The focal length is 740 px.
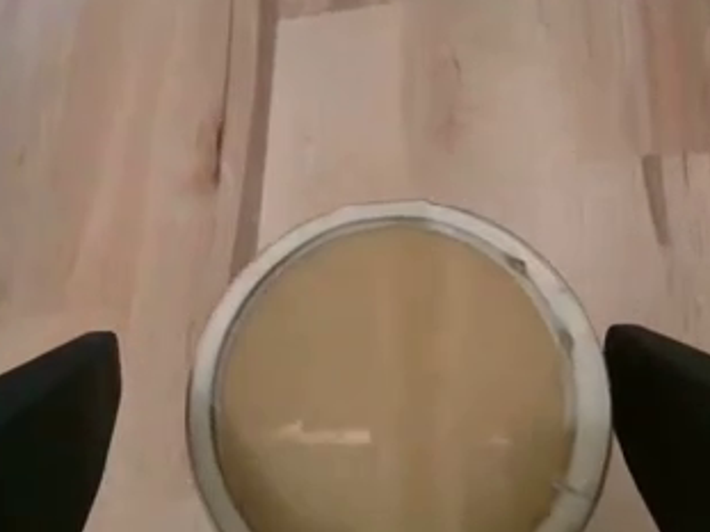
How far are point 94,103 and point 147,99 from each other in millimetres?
23

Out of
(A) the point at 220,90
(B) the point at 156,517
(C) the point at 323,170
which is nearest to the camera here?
(B) the point at 156,517

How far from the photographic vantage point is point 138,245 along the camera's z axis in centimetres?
25.1

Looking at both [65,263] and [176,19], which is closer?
[65,263]

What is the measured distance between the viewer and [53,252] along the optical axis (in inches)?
10.20

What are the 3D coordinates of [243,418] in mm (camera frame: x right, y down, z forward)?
(-16, 21, 102)

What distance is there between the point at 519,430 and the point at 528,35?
6.91 inches

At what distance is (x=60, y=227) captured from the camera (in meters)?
0.262

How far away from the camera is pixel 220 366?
0.105 meters

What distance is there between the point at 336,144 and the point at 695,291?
114mm

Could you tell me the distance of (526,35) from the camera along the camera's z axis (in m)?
0.238

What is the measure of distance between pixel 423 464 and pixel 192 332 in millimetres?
153

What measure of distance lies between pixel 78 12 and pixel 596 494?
28.1cm

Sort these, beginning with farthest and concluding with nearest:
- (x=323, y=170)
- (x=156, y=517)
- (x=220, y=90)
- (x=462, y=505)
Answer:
(x=220, y=90) → (x=323, y=170) → (x=156, y=517) → (x=462, y=505)

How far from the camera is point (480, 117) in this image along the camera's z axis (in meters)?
0.233

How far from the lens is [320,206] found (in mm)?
237

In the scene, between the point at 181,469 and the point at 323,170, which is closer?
the point at 181,469

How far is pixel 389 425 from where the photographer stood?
0.317 feet

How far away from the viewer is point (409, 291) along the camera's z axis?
0.102 meters

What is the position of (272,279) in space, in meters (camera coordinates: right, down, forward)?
(-0.012, 0.002, 0.107)

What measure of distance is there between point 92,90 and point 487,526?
243mm

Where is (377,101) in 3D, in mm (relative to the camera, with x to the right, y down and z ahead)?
(7, -55, 244)
